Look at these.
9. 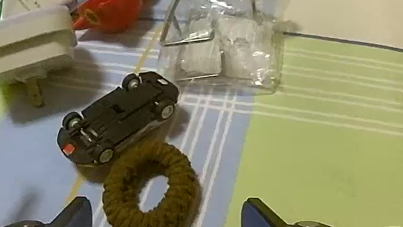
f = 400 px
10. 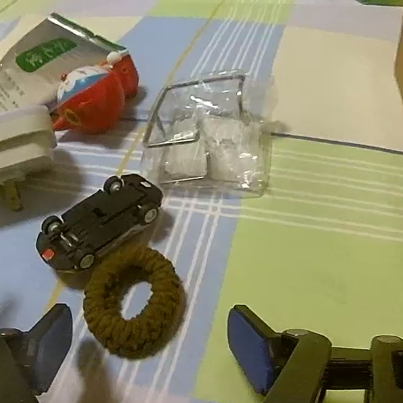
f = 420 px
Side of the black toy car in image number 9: left.
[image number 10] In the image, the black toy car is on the left.
